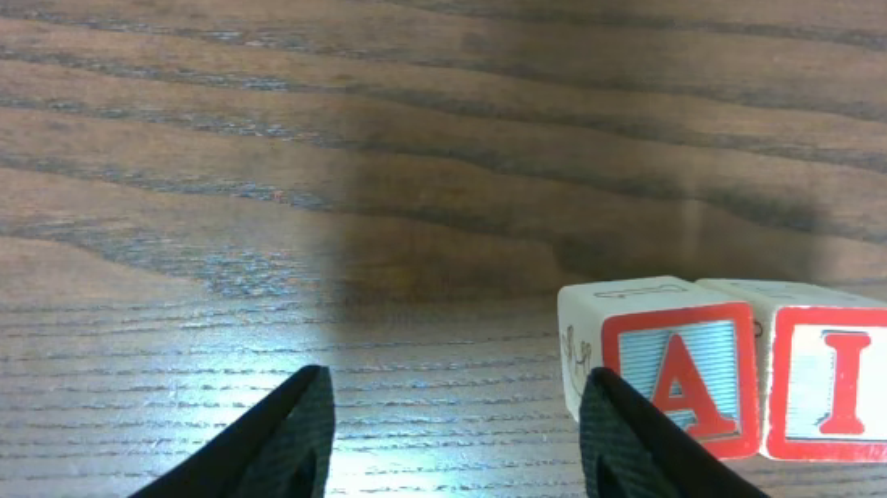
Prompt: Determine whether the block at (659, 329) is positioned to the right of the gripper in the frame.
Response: Yes

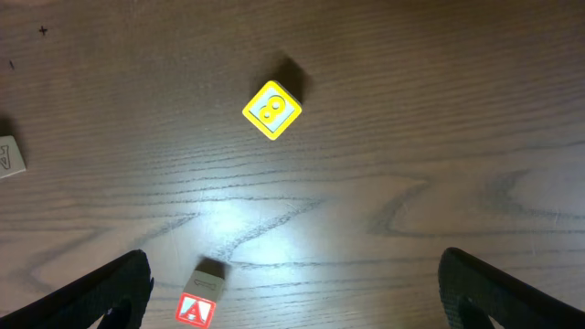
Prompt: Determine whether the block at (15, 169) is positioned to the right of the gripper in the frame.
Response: No

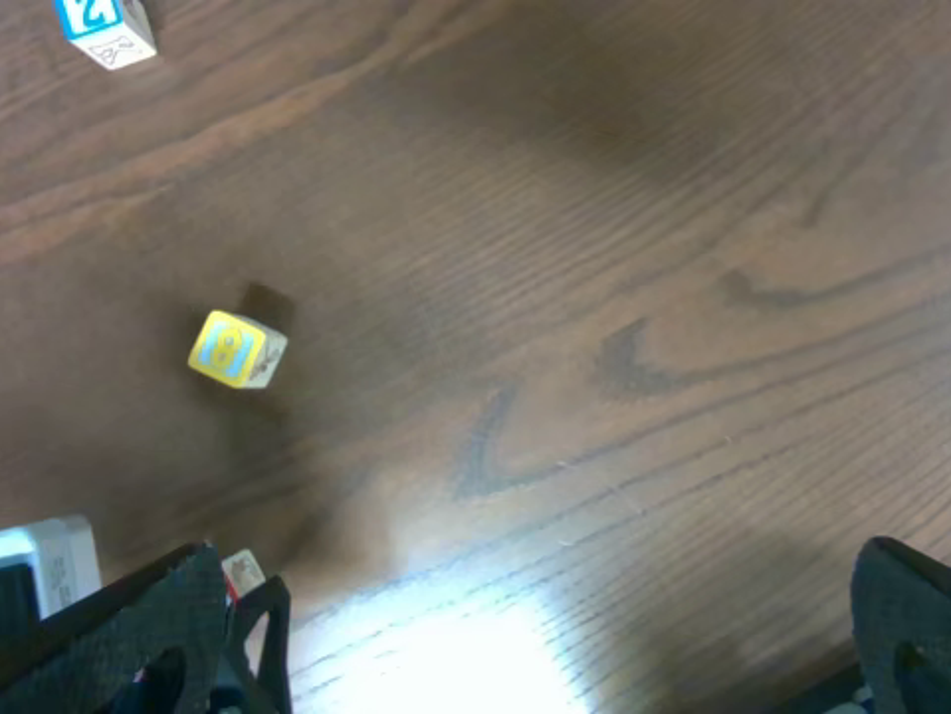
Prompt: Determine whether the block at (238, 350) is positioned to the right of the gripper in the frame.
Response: No

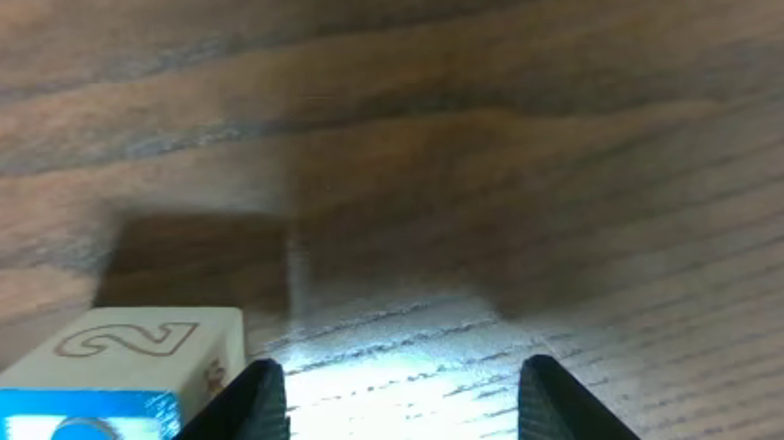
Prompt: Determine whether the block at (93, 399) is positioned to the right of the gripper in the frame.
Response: No

